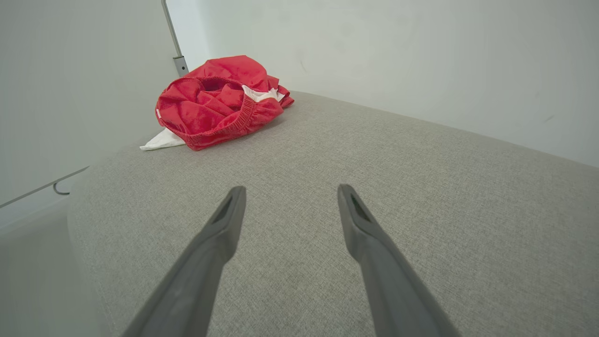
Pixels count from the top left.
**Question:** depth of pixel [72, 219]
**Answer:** 292mm

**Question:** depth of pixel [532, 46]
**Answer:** 354mm

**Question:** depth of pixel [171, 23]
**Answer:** 869mm

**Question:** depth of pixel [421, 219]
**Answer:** 194mm

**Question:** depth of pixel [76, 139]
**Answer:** 784mm

